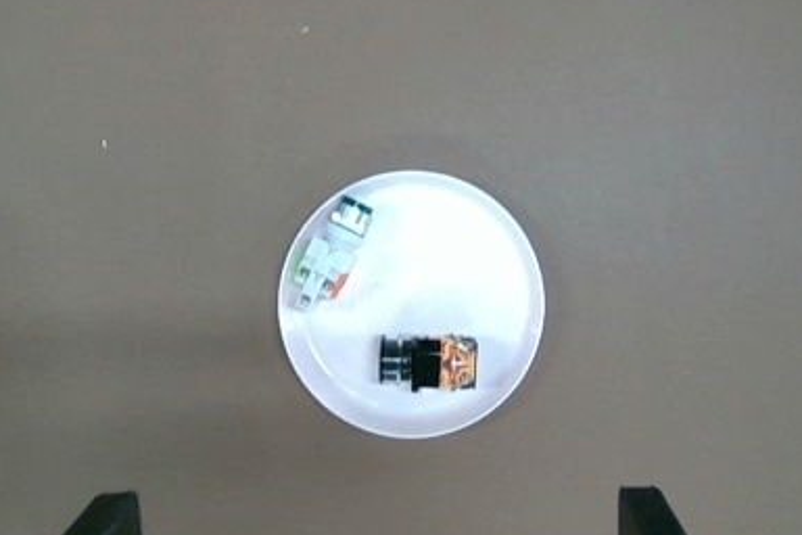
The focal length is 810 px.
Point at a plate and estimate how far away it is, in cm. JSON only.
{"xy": [450, 264], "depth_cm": 57.7}
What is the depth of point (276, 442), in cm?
57.5
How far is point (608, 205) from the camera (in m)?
0.579
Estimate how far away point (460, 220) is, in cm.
57.5
